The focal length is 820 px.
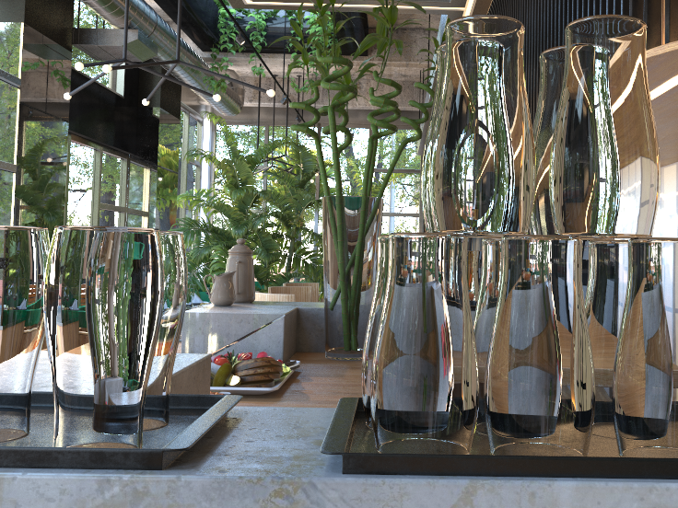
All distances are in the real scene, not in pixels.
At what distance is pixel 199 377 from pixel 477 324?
0.70m

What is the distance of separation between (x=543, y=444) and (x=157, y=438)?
1.24ft

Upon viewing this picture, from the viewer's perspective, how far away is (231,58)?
36.3 feet

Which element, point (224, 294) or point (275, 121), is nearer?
point (224, 294)

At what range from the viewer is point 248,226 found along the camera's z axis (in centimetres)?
1089

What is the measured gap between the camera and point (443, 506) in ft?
2.28

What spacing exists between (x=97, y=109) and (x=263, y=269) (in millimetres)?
3075

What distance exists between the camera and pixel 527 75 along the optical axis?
4.86 meters

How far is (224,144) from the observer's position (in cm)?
1533

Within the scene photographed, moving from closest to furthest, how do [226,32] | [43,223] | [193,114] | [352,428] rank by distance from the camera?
[352,428] < [43,223] < [226,32] < [193,114]

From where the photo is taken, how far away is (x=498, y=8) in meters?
6.16

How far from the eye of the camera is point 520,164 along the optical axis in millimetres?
747

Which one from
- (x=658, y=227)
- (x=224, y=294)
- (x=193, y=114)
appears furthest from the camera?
(x=193, y=114)

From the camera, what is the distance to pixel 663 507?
2.24 feet

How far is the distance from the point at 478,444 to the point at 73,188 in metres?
9.23

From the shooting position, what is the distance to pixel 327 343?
8.63 ft

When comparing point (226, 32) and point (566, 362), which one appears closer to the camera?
point (566, 362)

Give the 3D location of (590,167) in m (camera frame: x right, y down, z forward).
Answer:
(0.23, -0.08, 0.73)

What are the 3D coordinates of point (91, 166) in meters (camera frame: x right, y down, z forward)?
(-2.92, -1.05, 9.97)

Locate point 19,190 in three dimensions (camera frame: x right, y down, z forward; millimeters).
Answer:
(-2685, -550, 7183)

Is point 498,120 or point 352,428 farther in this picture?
point 352,428

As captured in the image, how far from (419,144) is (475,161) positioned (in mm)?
6137

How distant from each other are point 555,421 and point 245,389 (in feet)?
4.20
